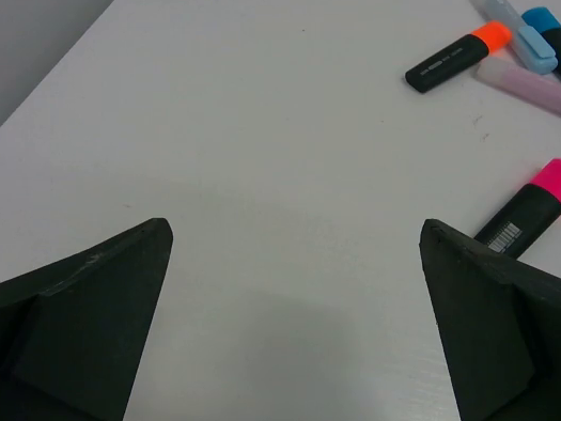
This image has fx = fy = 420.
How far to go forward till I'm level with the pink-tipped highlighter seen at [543, 198] (cm)? Answer: 7.0
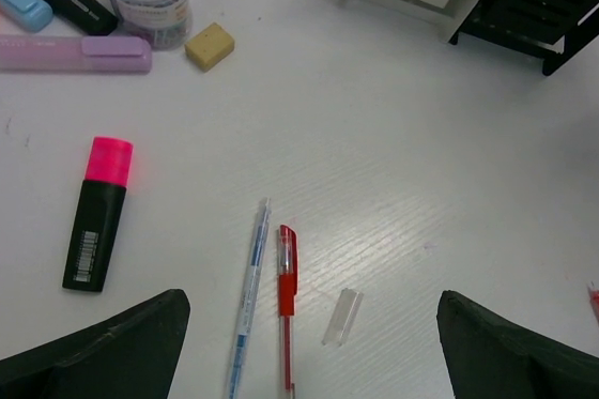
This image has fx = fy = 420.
How far to go forward till I'm level with the red pen seen at [287, 252] (cm)? Answer: 10.9
